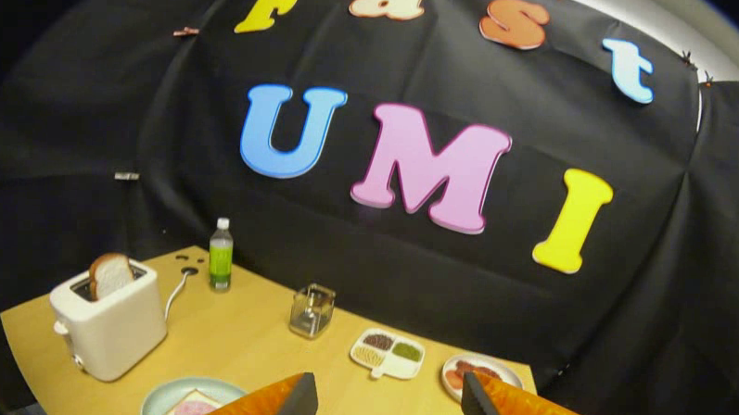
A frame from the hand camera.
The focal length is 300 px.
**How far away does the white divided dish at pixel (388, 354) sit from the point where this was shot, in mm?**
roughly 560 mm

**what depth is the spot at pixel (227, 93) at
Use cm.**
roughly 88.2 cm

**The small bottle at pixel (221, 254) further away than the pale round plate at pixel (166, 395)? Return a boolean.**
true

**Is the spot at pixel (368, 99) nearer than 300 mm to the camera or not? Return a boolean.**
false

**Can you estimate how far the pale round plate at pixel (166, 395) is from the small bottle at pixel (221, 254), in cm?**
roughly 43.1 cm

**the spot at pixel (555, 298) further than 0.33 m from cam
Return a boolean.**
true

